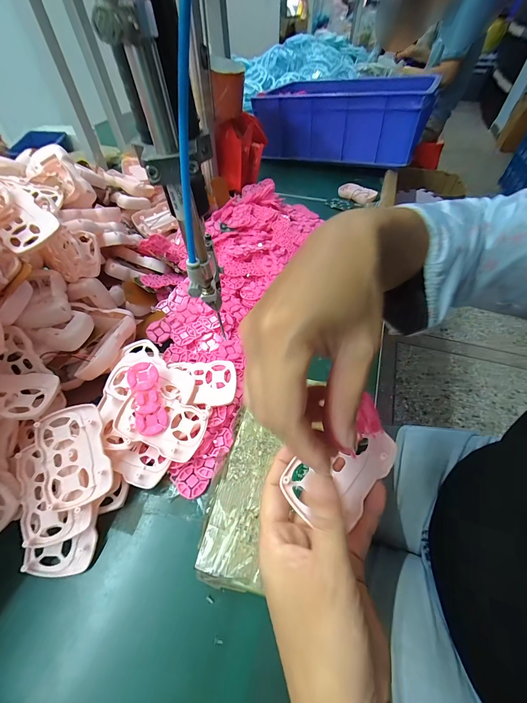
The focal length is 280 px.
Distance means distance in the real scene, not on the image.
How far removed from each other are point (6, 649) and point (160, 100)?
38.7cm

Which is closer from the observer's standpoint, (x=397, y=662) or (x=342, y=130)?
(x=397, y=662)

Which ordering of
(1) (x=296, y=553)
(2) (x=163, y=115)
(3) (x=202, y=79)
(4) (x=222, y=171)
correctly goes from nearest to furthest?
(2) (x=163, y=115) < (1) (x=296, y=553) < (3) (x=202, y=79) < (4) (x=222, y=171)

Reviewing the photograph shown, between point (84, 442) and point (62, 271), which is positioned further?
point (62, 271)

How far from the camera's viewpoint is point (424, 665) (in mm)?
265

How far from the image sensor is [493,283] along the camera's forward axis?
242 mm

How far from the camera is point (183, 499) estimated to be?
0.275m

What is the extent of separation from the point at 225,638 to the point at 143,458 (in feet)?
0.532

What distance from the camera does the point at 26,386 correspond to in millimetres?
275

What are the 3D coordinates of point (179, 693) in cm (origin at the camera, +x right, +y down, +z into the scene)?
(-6.0, 24.7, 19.9)

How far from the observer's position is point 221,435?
30.3 centimetres

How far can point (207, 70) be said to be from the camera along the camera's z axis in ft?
1.601

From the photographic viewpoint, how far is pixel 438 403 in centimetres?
117.6

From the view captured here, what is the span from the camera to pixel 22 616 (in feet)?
0.735

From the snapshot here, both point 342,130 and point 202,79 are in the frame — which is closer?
point 202,79

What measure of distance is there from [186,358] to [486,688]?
44.7cm

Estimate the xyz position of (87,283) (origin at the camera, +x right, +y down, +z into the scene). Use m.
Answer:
(-0.223, -0.086, 0.349)

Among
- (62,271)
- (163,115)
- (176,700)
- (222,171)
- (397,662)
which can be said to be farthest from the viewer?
(222,171)

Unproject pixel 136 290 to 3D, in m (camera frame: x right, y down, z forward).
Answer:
(-0.179, -0.086, 0.389)

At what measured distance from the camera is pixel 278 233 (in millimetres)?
522

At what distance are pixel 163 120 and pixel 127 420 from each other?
0.251 m

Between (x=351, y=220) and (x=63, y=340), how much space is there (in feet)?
1.046

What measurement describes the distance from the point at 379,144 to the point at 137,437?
0.910 metres
